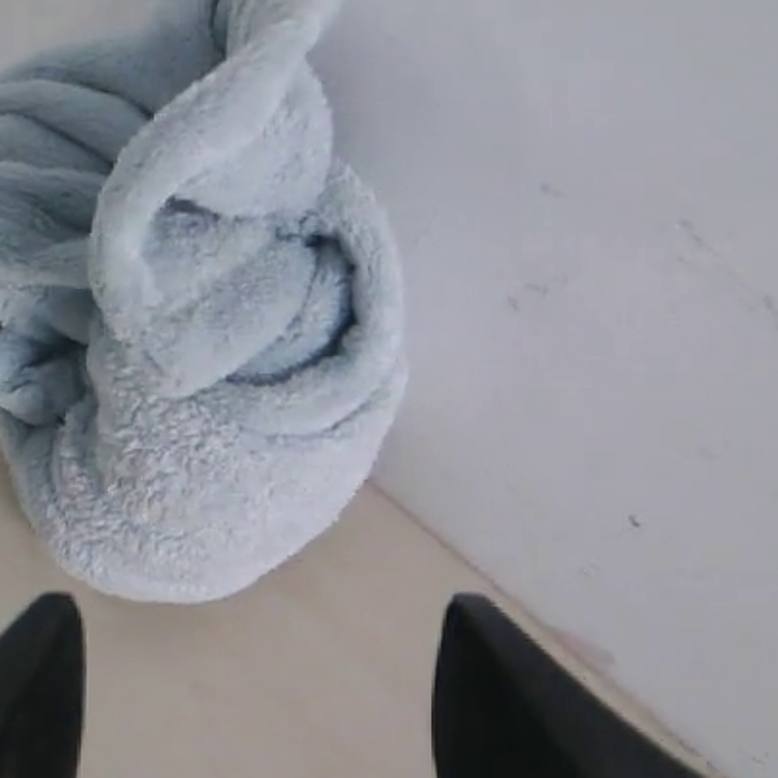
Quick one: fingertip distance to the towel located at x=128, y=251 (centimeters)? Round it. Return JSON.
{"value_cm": 11}
